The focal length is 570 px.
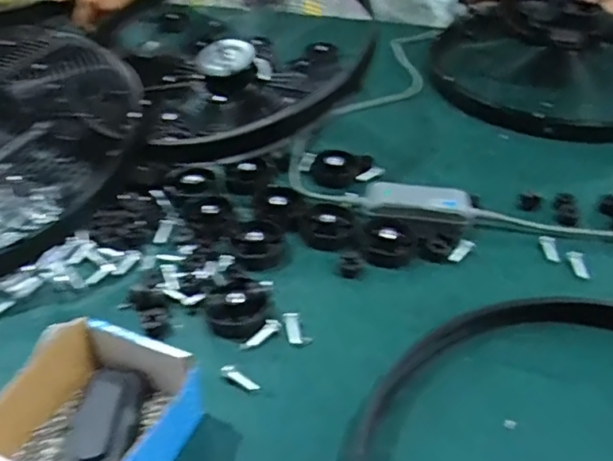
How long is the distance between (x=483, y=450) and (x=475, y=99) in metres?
0.631

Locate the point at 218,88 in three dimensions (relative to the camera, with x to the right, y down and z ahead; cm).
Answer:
(-13.1, -21.1, 84.6)

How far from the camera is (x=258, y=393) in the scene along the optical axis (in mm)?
496

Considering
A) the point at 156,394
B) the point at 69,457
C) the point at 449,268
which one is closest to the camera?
the point at 69,457

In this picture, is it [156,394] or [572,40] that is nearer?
[156,394]

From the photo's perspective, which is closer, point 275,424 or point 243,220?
point 275,424

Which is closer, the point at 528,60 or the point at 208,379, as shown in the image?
the point at 208,379

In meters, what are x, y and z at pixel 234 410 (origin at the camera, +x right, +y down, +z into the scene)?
(-0.061, 0.153, 0.483)

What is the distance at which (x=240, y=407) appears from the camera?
485 mm

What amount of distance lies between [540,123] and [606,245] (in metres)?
0.285

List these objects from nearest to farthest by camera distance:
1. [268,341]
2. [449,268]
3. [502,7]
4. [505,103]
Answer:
[268,341]
[449,268]
[505,103]
[502,7]

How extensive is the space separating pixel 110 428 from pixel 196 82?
1.943 feet

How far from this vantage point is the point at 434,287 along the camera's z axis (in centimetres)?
61.4

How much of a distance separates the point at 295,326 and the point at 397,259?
0.498 ft

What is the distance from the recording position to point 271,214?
2.224 feet

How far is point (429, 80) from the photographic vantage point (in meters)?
1.023

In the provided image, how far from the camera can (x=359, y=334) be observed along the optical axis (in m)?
0.576

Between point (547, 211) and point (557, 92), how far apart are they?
33.6 centimetres

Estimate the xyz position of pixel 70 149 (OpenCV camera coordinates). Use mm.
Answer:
(-311, -107, 746)

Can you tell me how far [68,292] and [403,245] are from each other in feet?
1.204

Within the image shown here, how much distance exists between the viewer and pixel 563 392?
19.56 inches

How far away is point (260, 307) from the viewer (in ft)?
1.835

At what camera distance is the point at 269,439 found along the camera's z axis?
0.465 m
